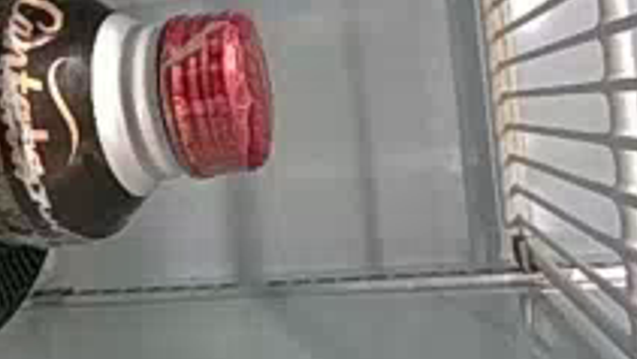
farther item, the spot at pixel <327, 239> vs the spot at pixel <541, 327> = The spot at pixel <327, 239>
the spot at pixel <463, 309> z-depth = 33.0 cm
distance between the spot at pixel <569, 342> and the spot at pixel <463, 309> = 6.1 cm
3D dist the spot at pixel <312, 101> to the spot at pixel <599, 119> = 16.2 cm
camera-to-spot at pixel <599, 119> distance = 37.9 cm
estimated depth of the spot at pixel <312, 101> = 40.0 cm
